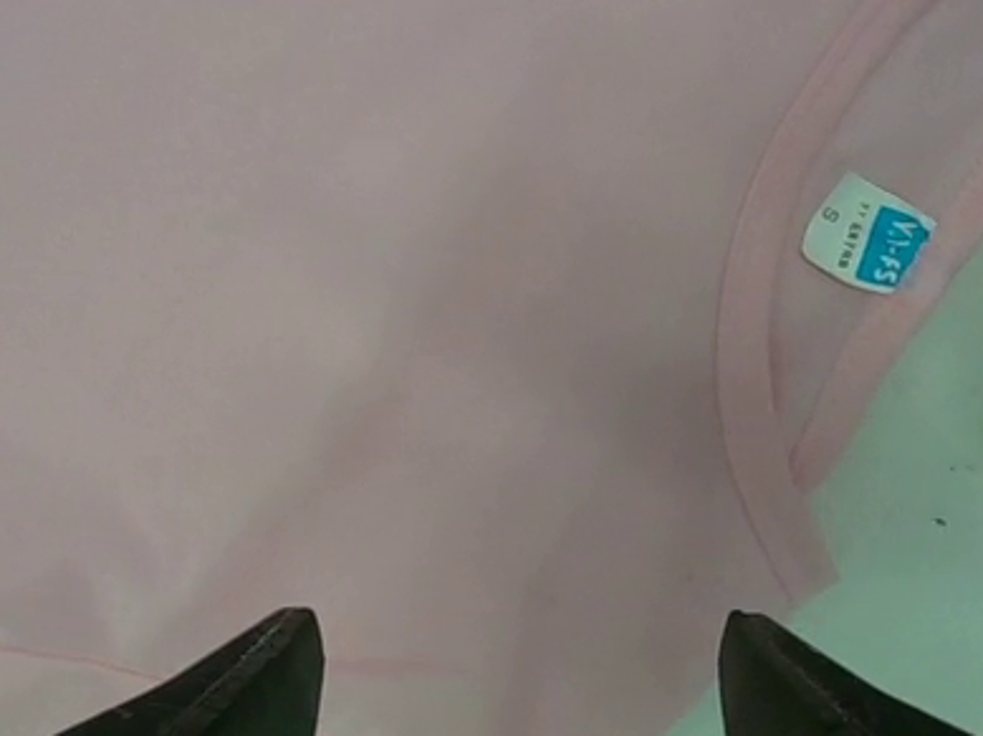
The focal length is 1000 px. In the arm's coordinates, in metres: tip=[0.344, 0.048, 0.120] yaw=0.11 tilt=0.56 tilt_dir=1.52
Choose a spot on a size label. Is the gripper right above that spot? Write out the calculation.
Size label: pixel (865, 241)
Going straight down, the gripper lands at: (478, 435)
Error right in the picture ≈ 0.100 m
Error up in the picture ≈ 0.048 m
Picture right, in the arm's axes = (cos(yaw), sin(yaw)) = (cos(0.11), sin(0.11)) = (0.994, 0.110)
Picture up, in the arm's axes = (-sin(yaw), cos(yaw)) = (-0.110, 0.994)
Move = error right × picture right + error up × picture up = 0.100 × (0.994, 0.110) + 0.048 × (-0.110, 0.994) = (0.094, 0.059) m
New position = tip + move = (0.344, 0.048) + (0.094, 0.059) = (0.438, 0.107) m
Length of the move = √(0.094² + 0.059²) = 0.111 m
Lined up (within 0.02 m)? 0.111 ≥ 0.02, so no
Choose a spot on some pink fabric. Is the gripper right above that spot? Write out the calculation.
Pink fabric: pixel (208, 256)
Going straight down, the gripper lands at: (478, 435)
Error right in the picture ≈ -0.065 m
Error up in the picture ≈ 0.047 m
Picture right, in the arm's axes = (cos(yaw), sin(yaw)) = (cos(0.11), sin(0.11)) = (0.994, 0.110)
Picture up, in the arm's axes = (-sin(yaw), cos(yaw)) = (-0.110, 0.994)
Move = error right × picture right + error up × picture up = -0.065 × (0.994, 0.110) + 0.047 × (-0.110, 0.994) = (-0.070, 0.040) m
New position = tip + move = (0.344, 0.048) + (-0.070, 0.040) = (0.274, 0.088) m
Length of the move = √((-0.070)² + 0.040²) = 0.081 m
Lined up (within 0.02 m)? 0.081 ≥ 0.02, so no
